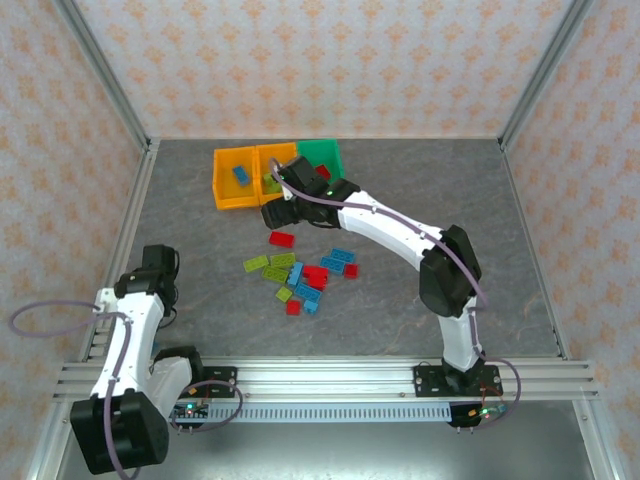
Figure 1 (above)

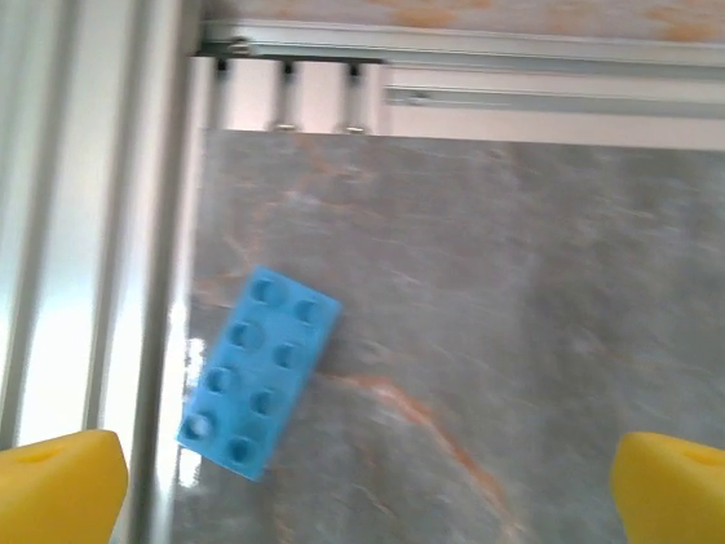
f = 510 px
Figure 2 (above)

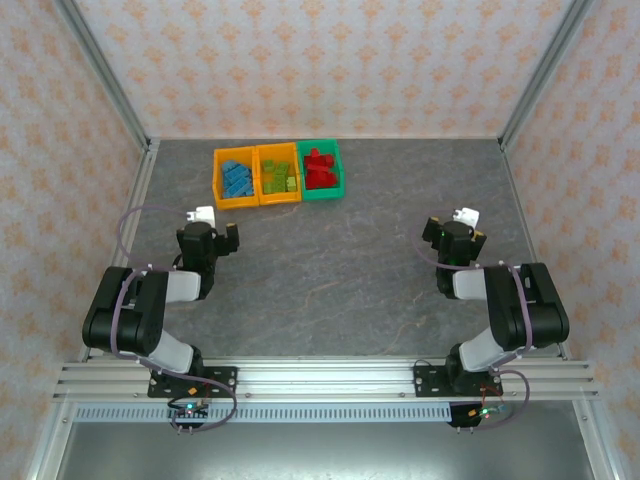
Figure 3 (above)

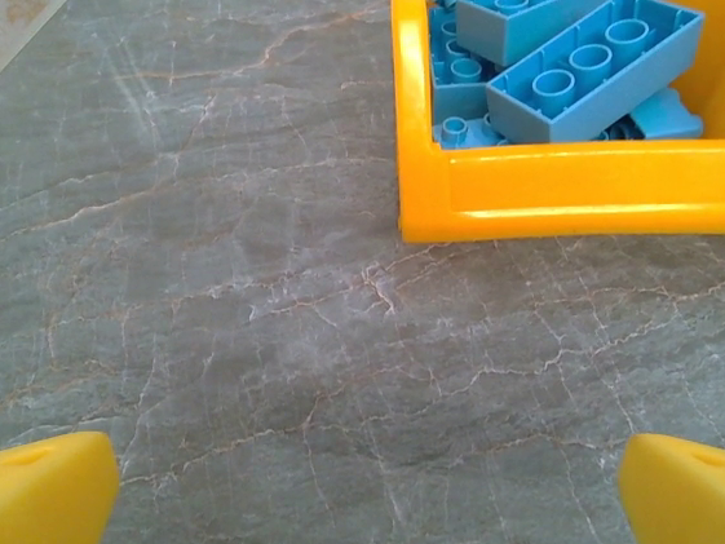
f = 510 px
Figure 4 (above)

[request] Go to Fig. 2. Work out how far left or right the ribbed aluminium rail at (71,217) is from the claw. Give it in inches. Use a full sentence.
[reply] The lateral offset of the ribbed aluminium rail at (71,217) from the gripper fingertips is 4.4 inches to the left.
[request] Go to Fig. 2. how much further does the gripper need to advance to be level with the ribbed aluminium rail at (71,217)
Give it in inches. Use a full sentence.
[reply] Along where the gripper points, the separation between its tips and the ribbed aluminium rail at (71,217) is 4.4 inches.
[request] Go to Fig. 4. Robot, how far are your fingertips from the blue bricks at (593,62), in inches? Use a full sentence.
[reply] Distance from the claw tips to the blue bricks at (593,62) is estimated at 6.2 inches.
